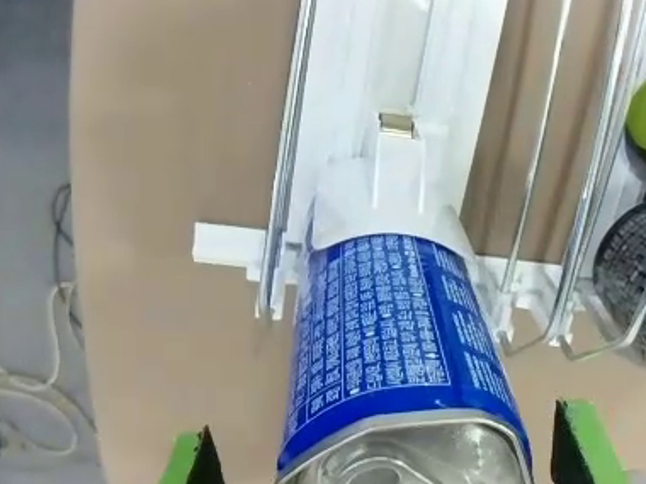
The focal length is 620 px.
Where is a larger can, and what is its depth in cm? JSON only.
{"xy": [403, 464], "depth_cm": 10.7}
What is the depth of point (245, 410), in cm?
28.2
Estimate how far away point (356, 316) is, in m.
0.134
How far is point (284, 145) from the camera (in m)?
0.220
